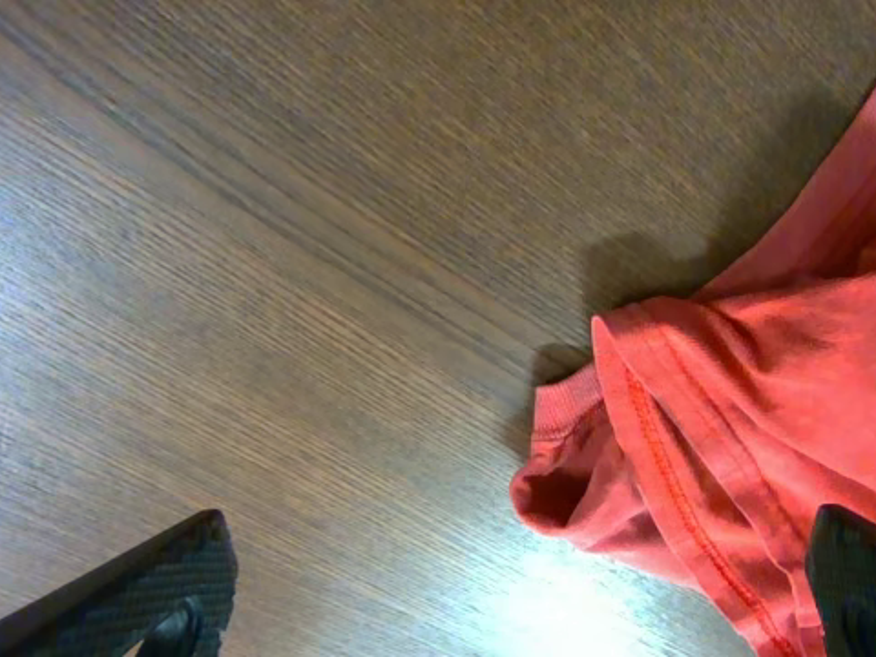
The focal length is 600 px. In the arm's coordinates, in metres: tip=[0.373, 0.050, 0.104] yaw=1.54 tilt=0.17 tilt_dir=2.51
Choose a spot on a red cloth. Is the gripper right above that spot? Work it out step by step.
Red cloth: at (871, 376)
Where the gripper would land: (492, 322)
Gap right in the image ≈ 0.120 m
Gap up in the image ≈ -0.011 m
Image right, in the arm's axes = (cos(yaw), sin(yaw)) = (cos(1.54), sin(1.54)) = (0.031, 1.000)
Image up, in the arm's axes = (-sin(yaw), cos(yaw)) = (-1.000, 0.031)
Move = gap right × image right + gap up × image up = 0.120 × (0.031, 1.000) + (-0.011) × (-1.000, 0.031) = (0.015, 0.120) m
Goal = tip + move = (0.373, 0.050) + (0.015, 0.120) = (0.388, 0.170) m
Length of the move = √(0.015² + 0.120²) = 0.121 m
Lined up (within 0.02 m)? 0.121 ≥ 0.02, so no
